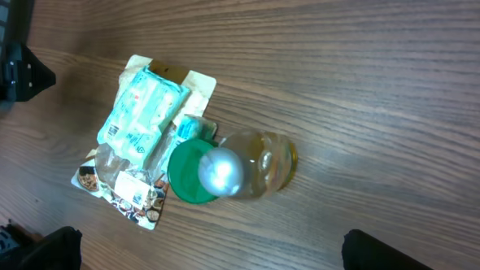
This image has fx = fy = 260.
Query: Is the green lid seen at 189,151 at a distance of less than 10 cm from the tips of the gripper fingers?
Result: No.
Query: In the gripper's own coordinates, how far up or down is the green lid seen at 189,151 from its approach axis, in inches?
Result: Down by 1.8 in.
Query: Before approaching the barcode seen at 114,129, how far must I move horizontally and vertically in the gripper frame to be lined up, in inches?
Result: Left by 5.5 in, then down by 2.2 in.
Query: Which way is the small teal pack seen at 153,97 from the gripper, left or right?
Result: Left.
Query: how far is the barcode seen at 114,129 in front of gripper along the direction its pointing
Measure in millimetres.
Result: 256 mm.
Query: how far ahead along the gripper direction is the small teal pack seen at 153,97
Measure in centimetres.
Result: 26.6 cm.
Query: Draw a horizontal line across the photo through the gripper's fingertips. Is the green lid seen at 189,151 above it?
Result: Yes.
